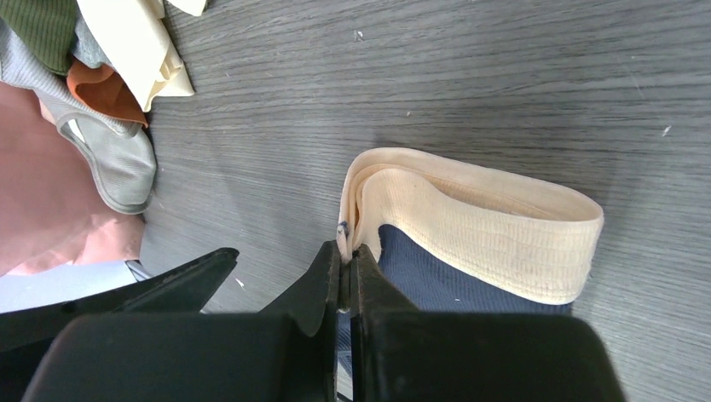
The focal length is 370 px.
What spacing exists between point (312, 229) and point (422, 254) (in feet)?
0.30

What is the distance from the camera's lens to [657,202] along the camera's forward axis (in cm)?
10.9

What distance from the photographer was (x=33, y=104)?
0.36 meters

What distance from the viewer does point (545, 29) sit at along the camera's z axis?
10.5 cm

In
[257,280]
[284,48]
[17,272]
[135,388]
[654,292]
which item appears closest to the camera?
[135,388]

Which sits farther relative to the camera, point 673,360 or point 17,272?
point 17,272

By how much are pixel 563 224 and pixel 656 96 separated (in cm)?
4.2

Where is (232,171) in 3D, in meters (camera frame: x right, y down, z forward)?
(-0.085, -0.020, 0.255)

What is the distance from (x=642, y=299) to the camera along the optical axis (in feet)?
0.41

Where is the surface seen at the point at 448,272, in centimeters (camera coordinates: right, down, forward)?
(3.9, 3.0, 15.5)

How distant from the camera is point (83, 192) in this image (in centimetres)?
37.7

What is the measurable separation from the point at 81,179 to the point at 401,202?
38.2 centimetres

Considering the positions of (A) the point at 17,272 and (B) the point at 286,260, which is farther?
(A) the point at 17,272

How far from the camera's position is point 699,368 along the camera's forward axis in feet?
0.41

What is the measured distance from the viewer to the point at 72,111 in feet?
0.94

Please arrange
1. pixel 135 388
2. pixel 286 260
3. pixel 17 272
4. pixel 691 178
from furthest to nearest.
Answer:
pixel 17 272
pixel 286 260
pixel 691 178
pixel 135 388

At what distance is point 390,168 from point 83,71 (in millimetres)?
209

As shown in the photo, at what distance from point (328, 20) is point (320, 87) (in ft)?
0.10

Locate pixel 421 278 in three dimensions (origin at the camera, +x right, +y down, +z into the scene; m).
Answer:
(0.030, 0.035, 0.168)

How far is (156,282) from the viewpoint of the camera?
0.627 feet

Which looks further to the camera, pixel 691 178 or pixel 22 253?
pixel 22 253

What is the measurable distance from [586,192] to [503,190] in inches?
1.00

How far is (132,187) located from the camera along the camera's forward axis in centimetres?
33.3
